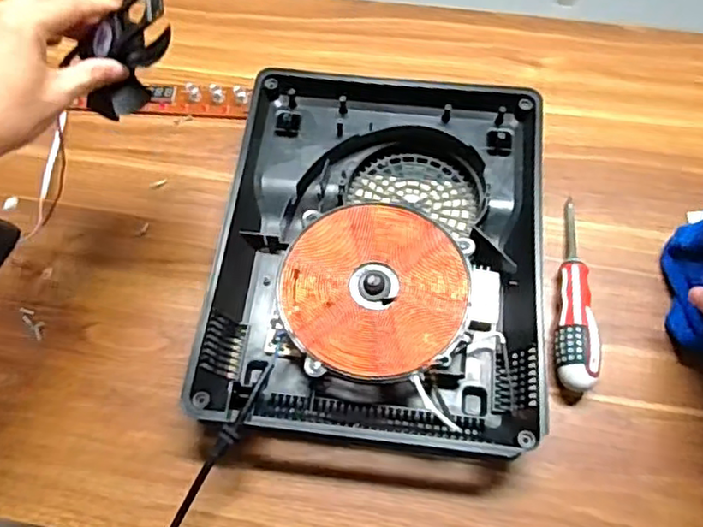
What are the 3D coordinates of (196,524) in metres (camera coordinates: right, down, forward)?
(-0.121, 0.204, 0.490)

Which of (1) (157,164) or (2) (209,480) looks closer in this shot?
(2) (209,480)

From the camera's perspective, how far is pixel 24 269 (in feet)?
1.881

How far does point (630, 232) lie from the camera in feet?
1.974

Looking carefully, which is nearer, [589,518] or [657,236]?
[589,518]

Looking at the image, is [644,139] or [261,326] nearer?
[261,326]

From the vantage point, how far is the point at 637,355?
54.3 centimetres

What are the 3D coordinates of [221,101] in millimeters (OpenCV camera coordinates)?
(-138, -171, 661)

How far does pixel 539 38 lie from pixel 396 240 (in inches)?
13.10

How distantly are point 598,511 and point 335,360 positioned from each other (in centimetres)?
23.6

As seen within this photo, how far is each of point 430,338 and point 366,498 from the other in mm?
136

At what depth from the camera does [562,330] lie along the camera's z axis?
1.753ft

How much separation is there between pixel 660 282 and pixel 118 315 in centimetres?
48.9

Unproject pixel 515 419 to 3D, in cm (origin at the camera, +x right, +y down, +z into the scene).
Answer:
(12.7, 12.2, 49.7)

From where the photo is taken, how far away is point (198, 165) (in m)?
0.640

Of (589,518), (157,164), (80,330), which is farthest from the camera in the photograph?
(157,164)

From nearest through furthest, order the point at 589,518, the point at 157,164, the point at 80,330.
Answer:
the point at 589,518, the point at 80,330, the point at 157,164

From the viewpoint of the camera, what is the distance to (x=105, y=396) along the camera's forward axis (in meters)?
0.532

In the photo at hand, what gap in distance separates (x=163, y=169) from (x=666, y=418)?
0.512 m

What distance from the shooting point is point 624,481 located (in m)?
0.505

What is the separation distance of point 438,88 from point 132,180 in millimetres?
318

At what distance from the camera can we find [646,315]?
1.863ft

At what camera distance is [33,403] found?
0.532 metres
